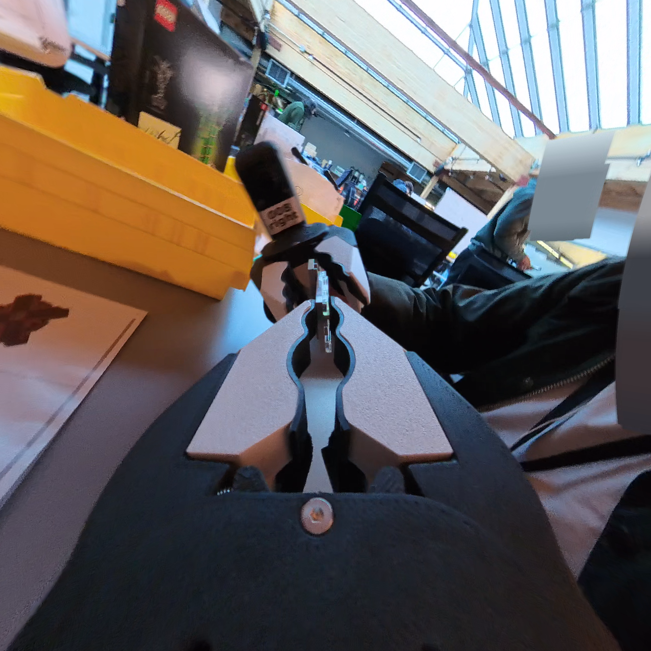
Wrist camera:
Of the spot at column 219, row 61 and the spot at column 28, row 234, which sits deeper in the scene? The spot at column 219, row 61.
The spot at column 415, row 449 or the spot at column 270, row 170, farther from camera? The spot at column 270, row 170.
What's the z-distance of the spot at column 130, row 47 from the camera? Approximately 359 millimeters.
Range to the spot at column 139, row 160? Approximately 390 millimeters.
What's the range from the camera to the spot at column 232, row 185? Approximately 431 millimeters.
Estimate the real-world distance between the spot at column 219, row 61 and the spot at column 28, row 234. Approximately 395 millimeters.
